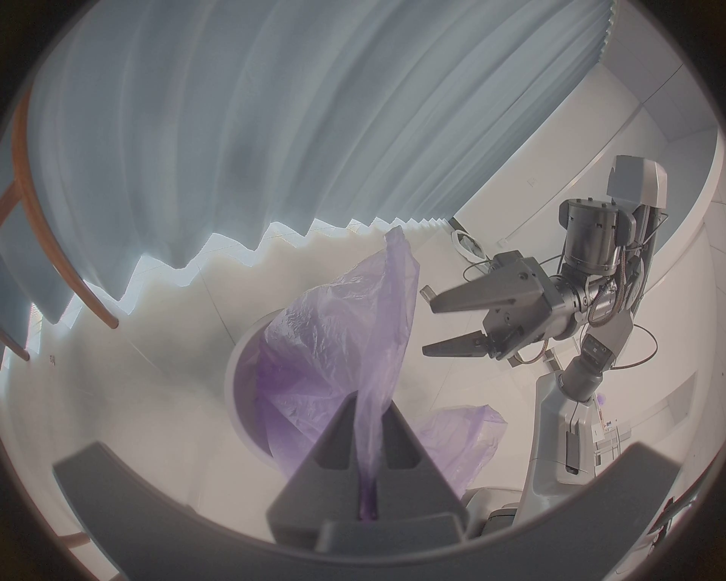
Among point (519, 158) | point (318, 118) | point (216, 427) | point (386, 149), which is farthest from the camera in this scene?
point (519, 158)

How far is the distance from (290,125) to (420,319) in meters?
0.76

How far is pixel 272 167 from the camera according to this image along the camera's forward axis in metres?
0.32

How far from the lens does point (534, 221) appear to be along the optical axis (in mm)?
1348

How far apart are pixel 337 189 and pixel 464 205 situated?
1479mm

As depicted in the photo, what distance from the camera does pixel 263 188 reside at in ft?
1.19

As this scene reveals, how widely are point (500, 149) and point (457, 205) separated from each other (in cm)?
57.5

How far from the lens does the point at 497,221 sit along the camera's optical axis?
150.6 centimetres

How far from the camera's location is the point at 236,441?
11.13 inches

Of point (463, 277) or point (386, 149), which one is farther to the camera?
point (463, 277)

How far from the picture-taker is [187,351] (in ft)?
1.05

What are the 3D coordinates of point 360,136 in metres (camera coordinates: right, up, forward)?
(-0.004, 0.377, 0.401)

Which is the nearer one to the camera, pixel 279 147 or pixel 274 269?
pixel 279 147

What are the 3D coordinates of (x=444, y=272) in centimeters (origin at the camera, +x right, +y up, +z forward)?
(49.8, 11.3, 114.3)

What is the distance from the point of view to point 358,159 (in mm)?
544

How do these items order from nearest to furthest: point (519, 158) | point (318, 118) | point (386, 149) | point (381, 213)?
point (318, 118) → point (386, 149) → point (381, 213) → point (519, 158)

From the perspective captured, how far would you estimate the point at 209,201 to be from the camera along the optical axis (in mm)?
342

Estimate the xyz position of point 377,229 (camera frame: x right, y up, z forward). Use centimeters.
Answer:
(7.5, 31.6, 98.4)

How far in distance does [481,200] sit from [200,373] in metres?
2.09

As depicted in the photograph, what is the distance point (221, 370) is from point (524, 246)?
7.250 ft

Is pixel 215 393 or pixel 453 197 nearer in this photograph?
pixel 215 393

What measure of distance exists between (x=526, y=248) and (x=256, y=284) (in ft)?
6.88

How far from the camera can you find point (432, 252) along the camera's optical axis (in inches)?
46.52
